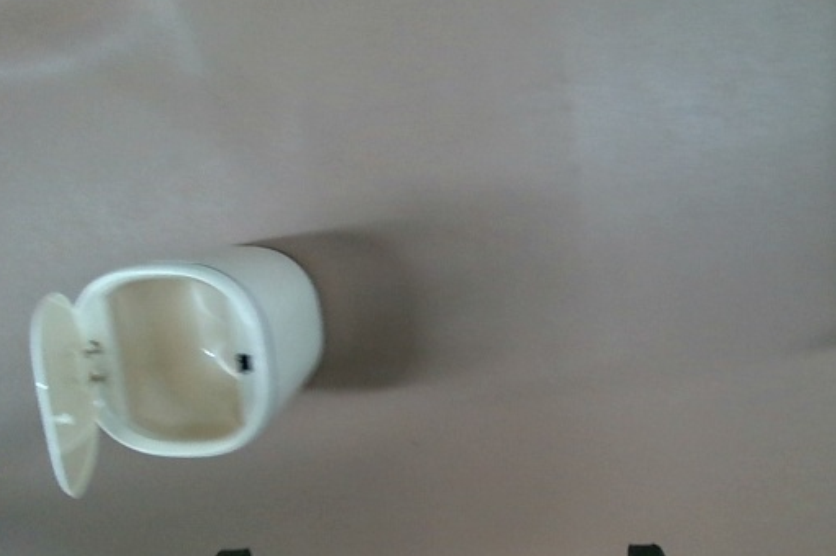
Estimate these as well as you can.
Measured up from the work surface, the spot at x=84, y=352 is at 145 millimeters.
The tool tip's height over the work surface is 370 millimeters.
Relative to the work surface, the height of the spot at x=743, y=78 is 0 millimeters.
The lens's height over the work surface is 507 millimeters.
